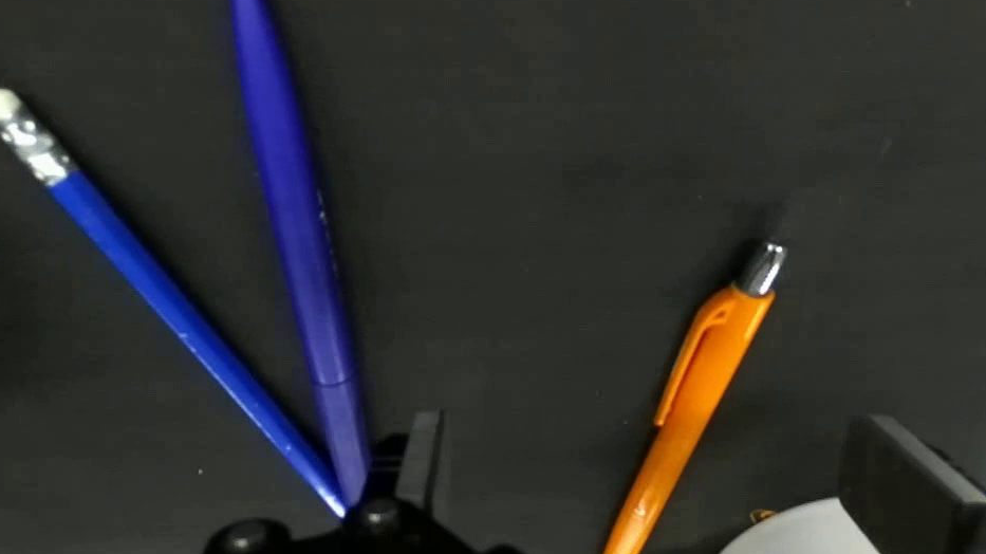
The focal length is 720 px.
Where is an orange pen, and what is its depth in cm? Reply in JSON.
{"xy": [690, 412], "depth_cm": 19.1}
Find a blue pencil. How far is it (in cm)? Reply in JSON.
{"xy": [184, 317], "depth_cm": 16.5}
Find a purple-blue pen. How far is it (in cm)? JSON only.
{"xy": [290, 199], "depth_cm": 14.6}
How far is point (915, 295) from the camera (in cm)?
18.3
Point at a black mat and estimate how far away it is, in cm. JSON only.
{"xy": [513, 105], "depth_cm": 14.6}
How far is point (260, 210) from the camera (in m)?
0.157
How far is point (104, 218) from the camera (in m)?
0.150
